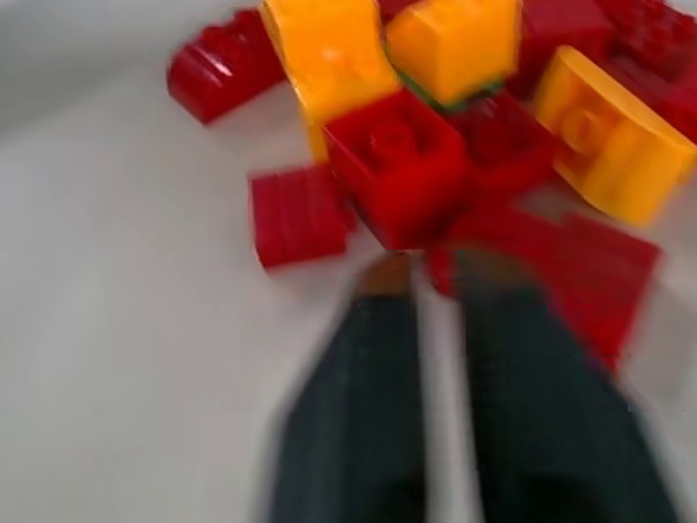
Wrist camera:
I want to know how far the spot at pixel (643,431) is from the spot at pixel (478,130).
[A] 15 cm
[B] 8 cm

A

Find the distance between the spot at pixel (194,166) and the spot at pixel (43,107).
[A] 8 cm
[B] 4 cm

A

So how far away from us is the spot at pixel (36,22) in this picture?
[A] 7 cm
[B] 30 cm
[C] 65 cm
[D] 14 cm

B

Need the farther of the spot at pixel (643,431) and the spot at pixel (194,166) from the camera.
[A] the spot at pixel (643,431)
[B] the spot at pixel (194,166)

B

